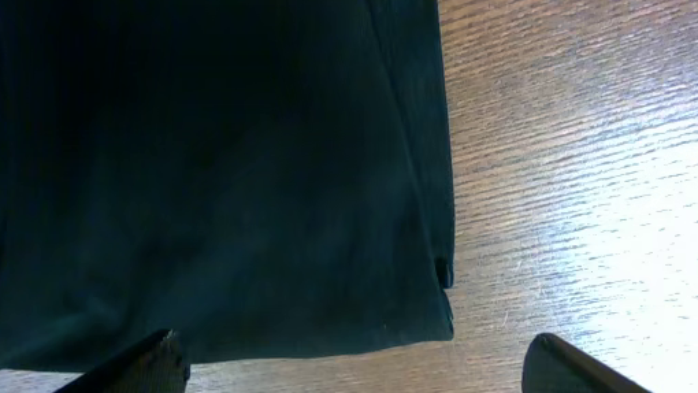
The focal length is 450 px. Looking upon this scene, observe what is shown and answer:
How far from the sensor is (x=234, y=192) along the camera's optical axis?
0.163 m

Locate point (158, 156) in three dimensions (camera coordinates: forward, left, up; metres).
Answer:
(0.163, 0.070, 0.015)

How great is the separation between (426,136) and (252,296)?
91 mm

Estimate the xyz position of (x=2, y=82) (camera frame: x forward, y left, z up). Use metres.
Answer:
(0.161, 0.126, 0.041)

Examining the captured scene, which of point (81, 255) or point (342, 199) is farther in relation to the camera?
point (81, 255)

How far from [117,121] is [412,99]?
106mm

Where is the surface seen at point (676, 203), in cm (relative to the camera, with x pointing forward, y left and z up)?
(14.3, -10.7, -0.2)

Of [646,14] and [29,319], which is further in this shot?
[29,319]

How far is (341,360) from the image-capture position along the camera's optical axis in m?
0.185

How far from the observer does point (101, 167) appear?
6.61 inches

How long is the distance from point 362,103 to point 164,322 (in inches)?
4.87

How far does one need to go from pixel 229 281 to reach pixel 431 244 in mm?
80

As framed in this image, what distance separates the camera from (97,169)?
168mm

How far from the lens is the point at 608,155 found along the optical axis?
0.141 m

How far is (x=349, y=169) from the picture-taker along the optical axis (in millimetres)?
153

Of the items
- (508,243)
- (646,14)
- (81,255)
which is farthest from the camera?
(81,255)

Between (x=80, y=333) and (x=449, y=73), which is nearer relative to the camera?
(x=449, y=73)

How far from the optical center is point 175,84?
0.501ft

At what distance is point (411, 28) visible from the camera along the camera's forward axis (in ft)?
0.447

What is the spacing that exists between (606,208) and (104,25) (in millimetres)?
180

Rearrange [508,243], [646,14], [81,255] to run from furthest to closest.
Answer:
[81,255]
[508,243]
[646,14]

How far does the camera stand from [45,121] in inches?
6.45

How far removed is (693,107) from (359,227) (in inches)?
4.38
